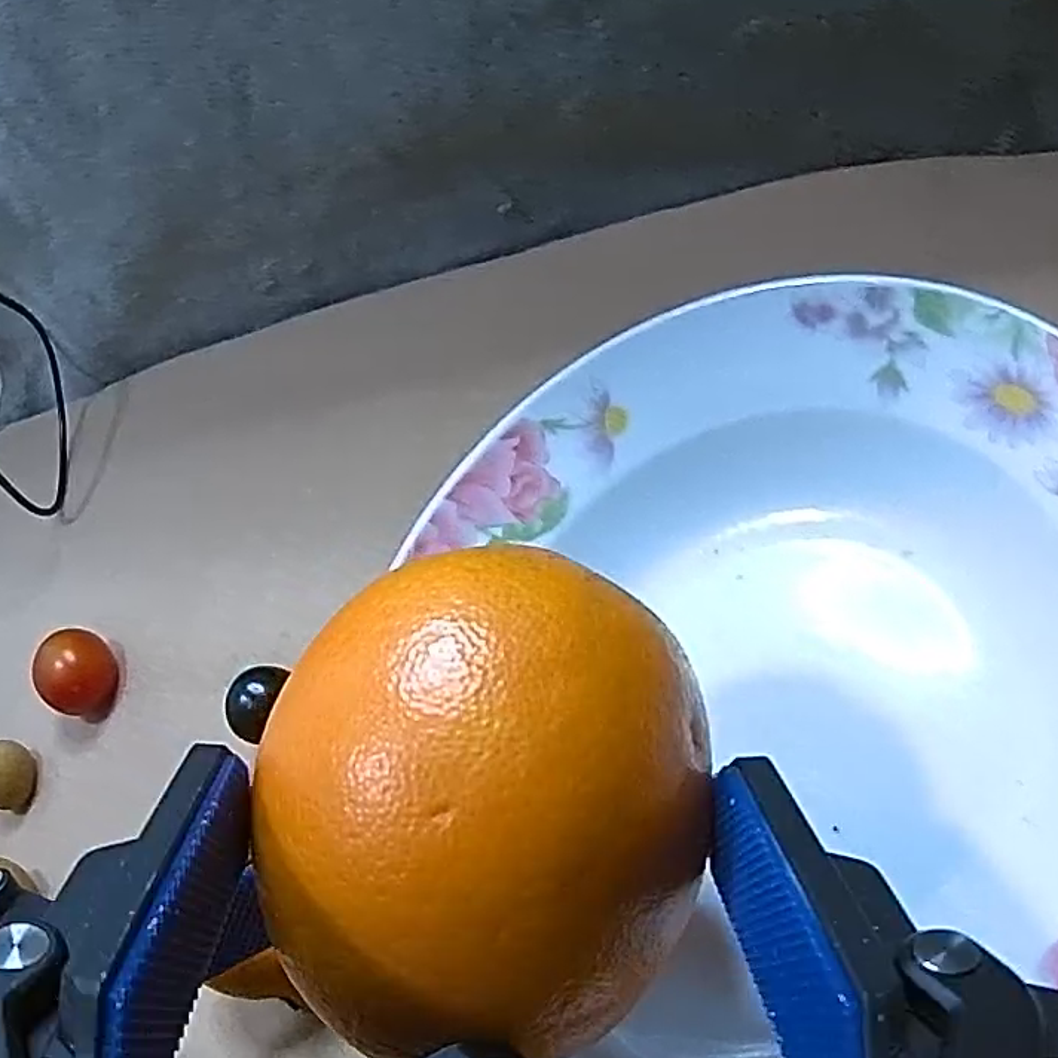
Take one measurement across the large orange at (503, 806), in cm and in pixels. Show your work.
True span ≈ 5.5 cm
Opposite edges: (254, 806), (708, 806)
Span in the image = 708 - 254 = 454 px
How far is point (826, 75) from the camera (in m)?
0.20
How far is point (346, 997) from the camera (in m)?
0.10
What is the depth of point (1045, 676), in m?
0.13
